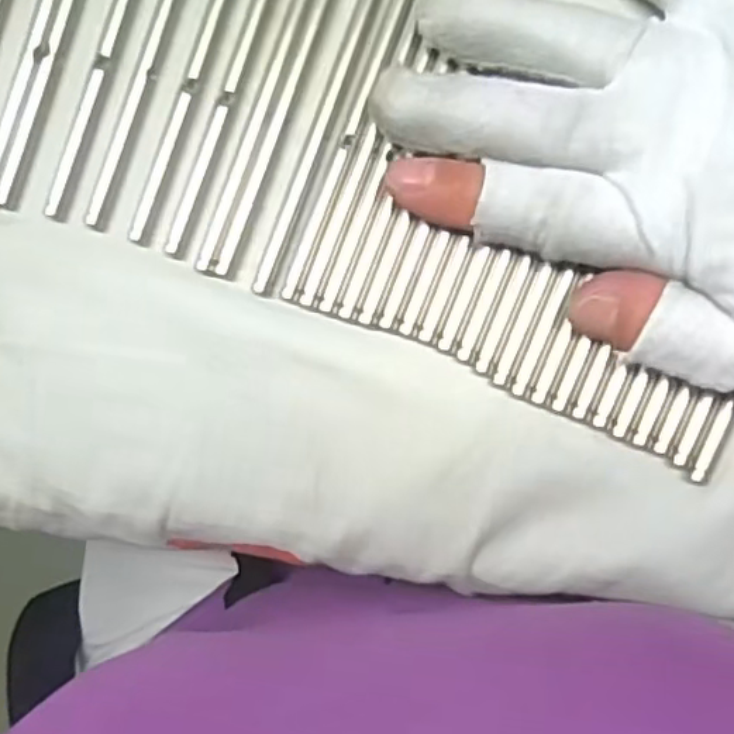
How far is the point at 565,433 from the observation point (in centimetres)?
22.5

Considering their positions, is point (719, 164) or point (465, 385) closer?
point (719, 164)

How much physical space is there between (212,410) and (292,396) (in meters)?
0.025

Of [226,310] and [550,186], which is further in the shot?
[226,310]

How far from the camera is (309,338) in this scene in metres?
0.234

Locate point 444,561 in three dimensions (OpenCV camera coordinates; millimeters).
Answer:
(22, 56, 229)

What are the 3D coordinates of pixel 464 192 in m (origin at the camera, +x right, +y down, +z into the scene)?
(0.025, -0.044, 0.212)

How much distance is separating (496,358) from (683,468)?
0.193 ft

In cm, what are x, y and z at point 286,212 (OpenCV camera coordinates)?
(-2.3, -4.4, 23.6)

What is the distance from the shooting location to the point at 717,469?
220 mm

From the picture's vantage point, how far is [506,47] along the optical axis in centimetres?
21.6

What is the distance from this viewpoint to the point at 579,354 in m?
0.224

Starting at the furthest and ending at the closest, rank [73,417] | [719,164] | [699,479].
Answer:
[73,417]
[699,479]
[719,164]

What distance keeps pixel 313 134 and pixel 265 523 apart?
0.113m

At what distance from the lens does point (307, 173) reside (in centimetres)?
23.6

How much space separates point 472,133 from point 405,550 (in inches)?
4.51

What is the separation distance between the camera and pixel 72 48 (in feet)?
0.808

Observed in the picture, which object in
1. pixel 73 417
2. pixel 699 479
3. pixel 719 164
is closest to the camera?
pixel 719 164

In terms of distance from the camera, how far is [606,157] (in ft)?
0.659

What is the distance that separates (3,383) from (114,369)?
0.036 meters

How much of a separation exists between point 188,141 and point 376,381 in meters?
0.089

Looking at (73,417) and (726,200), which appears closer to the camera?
(726,200)

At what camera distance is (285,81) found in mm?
238
